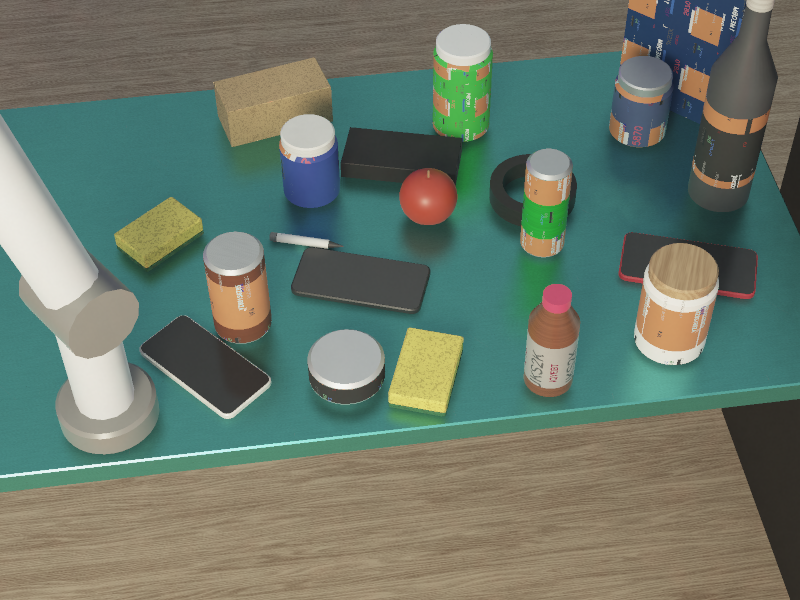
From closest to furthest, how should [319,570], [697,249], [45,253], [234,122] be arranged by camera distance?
[45,253], [697,249], [234,122], [319,570]

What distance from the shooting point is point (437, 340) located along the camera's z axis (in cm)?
156.6

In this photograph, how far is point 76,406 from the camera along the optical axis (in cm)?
149.5

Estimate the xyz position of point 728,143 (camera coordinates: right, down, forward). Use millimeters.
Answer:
(386, -184, 1648)

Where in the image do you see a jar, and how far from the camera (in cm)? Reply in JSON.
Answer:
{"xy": [676, 303], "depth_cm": 149.0}

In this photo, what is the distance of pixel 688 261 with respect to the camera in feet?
4.940

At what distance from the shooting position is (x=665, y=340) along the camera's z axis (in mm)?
1535

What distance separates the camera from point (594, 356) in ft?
5.182

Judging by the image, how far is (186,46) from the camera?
11.075ft

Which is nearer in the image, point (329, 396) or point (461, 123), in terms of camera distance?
point (329, 396)

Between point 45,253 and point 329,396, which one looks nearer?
point 45,253

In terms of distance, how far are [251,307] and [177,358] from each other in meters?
0.105

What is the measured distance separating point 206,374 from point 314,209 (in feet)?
0.946

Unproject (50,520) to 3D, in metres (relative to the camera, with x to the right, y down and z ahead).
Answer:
(-0.620, 0.391, 2.488)

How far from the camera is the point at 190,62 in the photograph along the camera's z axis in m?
3.335

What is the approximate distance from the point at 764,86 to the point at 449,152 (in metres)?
0.398

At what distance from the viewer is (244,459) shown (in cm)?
151.4

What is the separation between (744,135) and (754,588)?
1033 mm
